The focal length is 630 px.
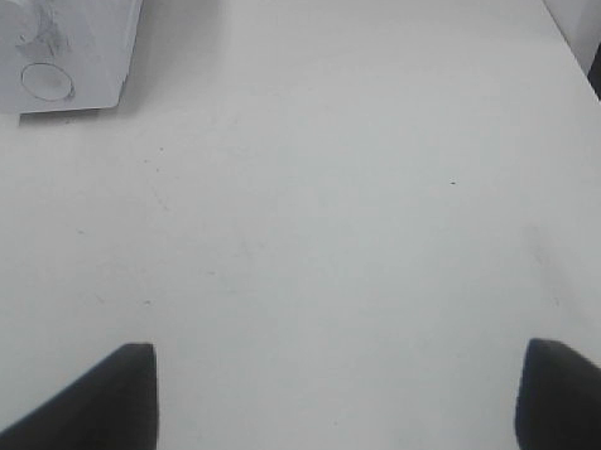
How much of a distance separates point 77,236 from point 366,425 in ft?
0.790

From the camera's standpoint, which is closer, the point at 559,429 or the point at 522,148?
the point at 559,429

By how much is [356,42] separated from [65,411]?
544 millimetres

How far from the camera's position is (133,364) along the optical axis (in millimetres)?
106

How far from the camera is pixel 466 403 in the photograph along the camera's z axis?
360mm

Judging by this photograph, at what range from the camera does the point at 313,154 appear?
19.57 inches

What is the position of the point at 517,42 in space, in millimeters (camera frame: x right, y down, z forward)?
(203, -171, 583)

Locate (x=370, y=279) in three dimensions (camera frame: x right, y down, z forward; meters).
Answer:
(0.047, 0.036, 0.418)

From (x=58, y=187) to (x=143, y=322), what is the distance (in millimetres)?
145

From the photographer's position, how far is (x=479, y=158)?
486mm

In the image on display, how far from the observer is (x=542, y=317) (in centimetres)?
39.4

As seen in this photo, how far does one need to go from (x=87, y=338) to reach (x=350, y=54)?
33.9cm

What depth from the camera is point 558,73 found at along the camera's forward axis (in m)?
0.550

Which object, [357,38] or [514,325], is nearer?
[514,325]

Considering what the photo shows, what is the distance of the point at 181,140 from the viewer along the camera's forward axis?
513mm

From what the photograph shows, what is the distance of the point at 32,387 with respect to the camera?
1.253 feet

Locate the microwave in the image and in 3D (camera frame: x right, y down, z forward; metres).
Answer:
(37, 9), at (-0.175, -0.144, 0.438)
